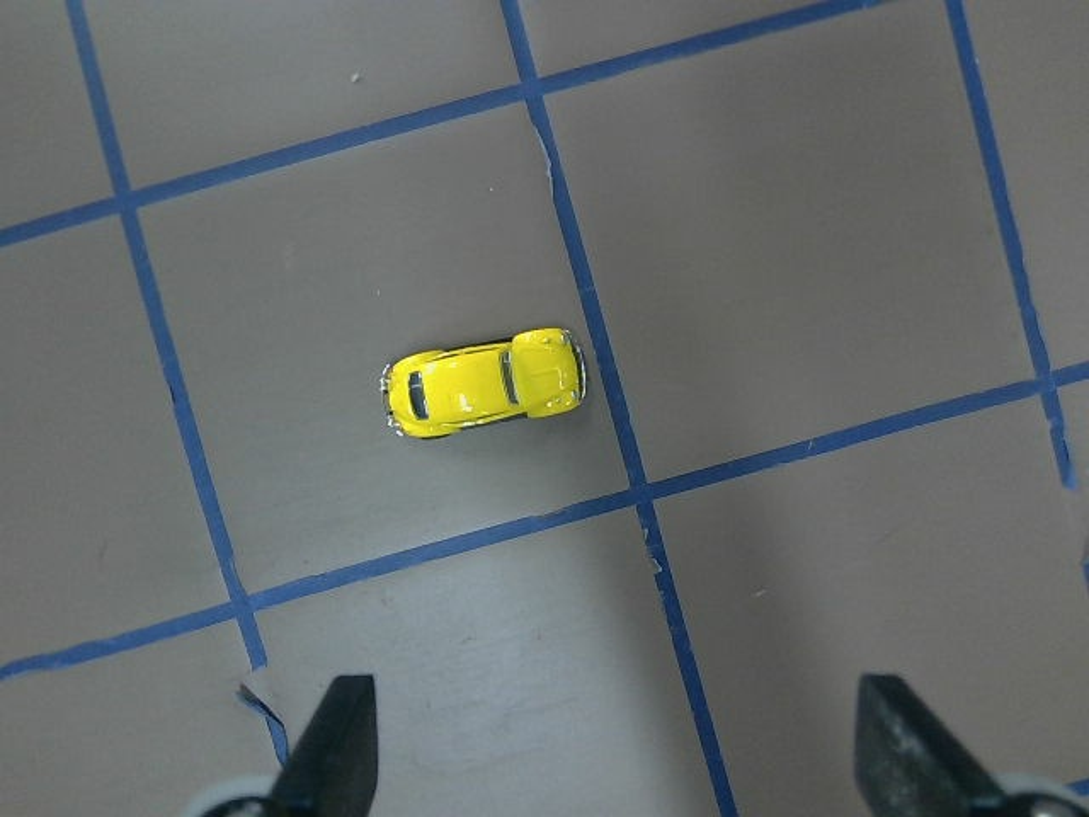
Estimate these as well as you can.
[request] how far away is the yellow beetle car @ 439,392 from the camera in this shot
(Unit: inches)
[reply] 16.7in
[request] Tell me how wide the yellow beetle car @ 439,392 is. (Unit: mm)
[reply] 41mm
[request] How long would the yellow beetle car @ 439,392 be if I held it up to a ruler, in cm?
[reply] 11.3cm
